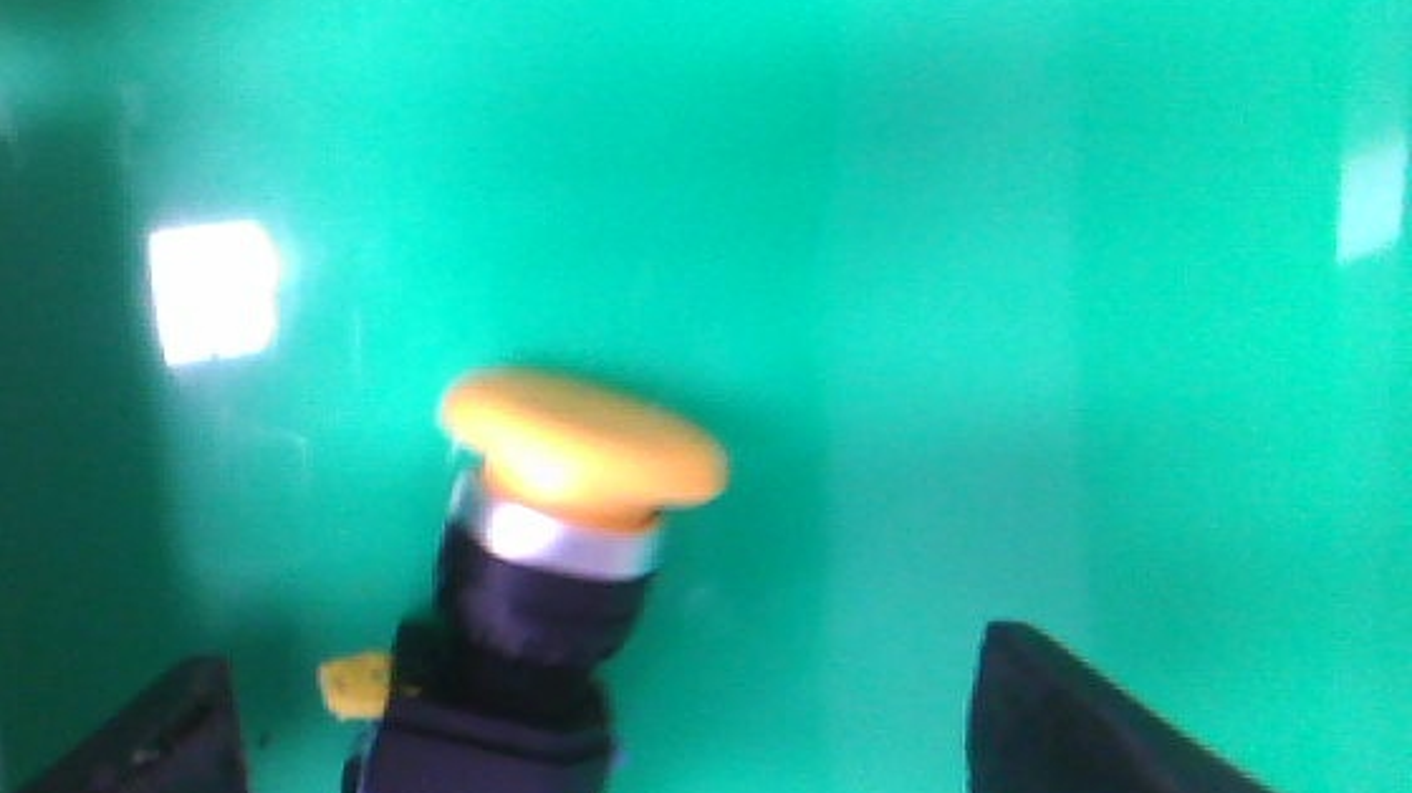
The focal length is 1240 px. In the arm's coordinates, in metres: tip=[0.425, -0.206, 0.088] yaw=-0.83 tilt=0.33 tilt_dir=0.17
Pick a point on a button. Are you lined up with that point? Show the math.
Button: at (531, 657)
Going straight down, the gripper lands at: (569, 632)
Offset right in the image: about -0.004 m
Offset up in the image: about -0.003 m
Image right, in the arm's axes = (cos(yaw), sin(yaw)) = (cos(-0.83), sin(-0.83)) = (0.675, -0.738)
Image up, in the arm's axes = (-sin(yaw), cos(yaw)) = (0.738, 0.675)
Move = offset right * image right + offset up * image up = -0.004 * (0.675, -0.738) + (-0.003) * (0.738, 0.675) = (-0.005, 0.001) m
Target = tip + move = (0.425, -0.206) + (-0.005, 0.001) = (0.420, -0.205) m
Distance to move = sqrt((-0.005)^2 + 0.001^2) = 0.005 m
Lined up (within 0.02 m)? 0.005 < 0.02, so yes
